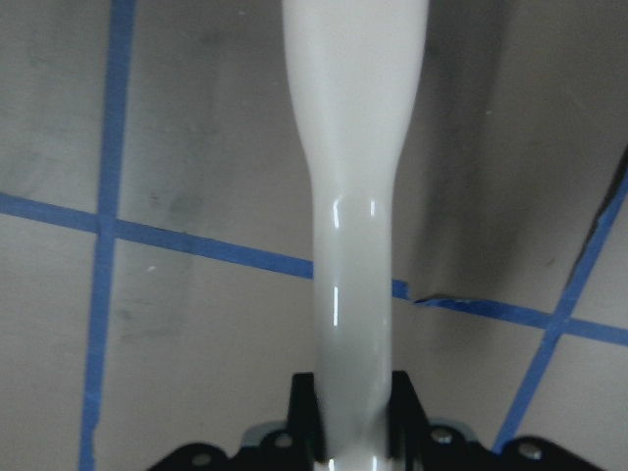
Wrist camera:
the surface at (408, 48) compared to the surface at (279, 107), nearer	the surface at (408, 48)
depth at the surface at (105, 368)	24.9 cm
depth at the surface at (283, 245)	22.6 cm
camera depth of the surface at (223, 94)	20.2 cm
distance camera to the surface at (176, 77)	19.9 cm
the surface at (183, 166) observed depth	21.2 cm
